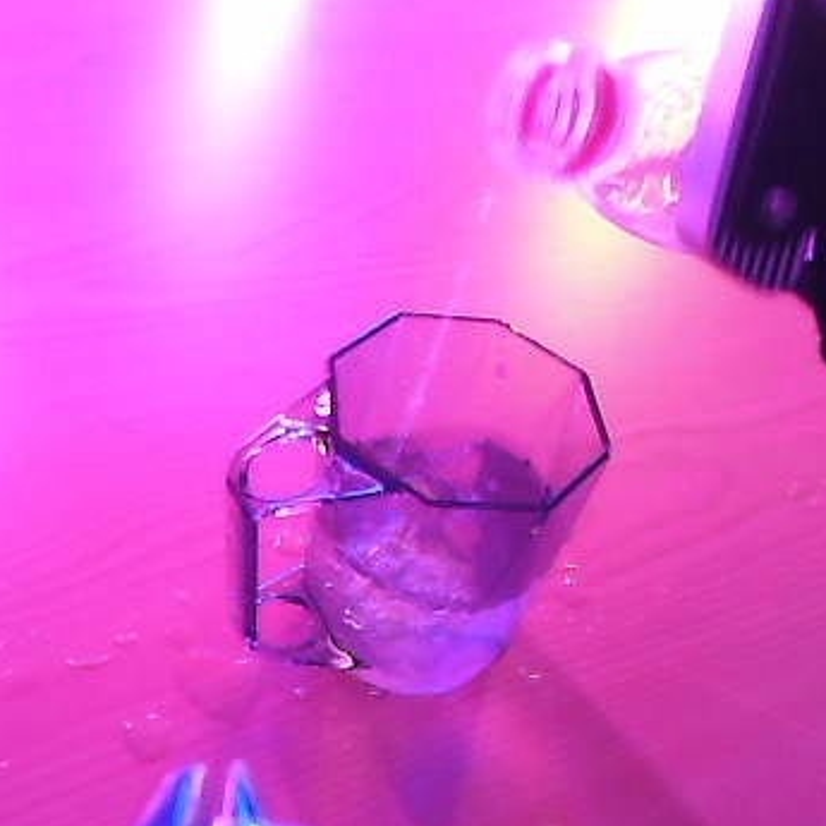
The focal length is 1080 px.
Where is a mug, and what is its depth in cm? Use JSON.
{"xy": [434, 532], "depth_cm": 28.4}
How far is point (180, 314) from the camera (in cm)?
47.9
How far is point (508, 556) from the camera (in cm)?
29.0
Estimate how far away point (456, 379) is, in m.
0.340
